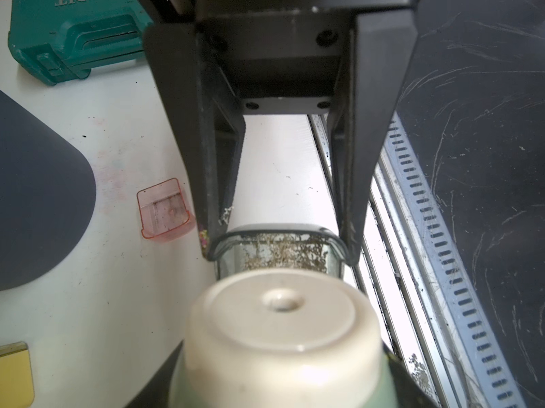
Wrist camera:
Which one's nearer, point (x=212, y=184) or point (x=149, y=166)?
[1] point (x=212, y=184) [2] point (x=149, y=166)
1
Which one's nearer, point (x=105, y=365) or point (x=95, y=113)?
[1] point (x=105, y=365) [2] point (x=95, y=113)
1
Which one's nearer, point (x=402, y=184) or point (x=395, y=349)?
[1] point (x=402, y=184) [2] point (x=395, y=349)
2
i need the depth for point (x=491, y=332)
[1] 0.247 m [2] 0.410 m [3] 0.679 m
1
